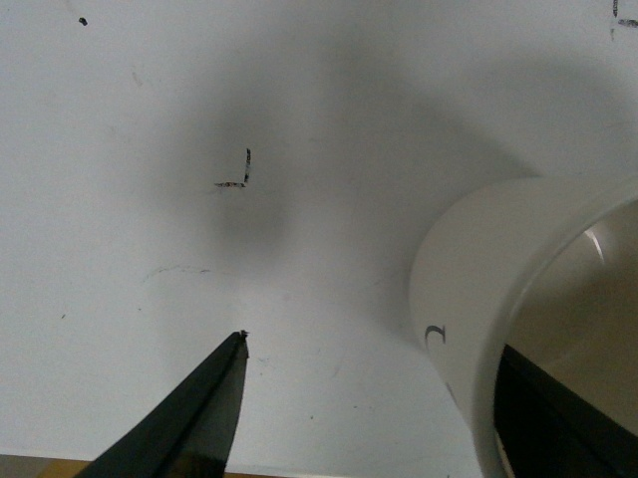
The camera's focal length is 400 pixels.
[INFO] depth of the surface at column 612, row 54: 0.154 m
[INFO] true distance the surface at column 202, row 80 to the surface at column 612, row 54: 0.160 m
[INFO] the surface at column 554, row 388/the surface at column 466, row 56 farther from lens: the surface at column 466, row 56
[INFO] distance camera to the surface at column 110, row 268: 0.159 m
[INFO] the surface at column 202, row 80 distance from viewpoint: 0.152 m
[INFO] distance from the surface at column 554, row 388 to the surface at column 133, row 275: 0.148 m
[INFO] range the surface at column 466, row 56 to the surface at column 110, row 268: 0.164 m
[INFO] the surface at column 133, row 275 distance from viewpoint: 0.160 m
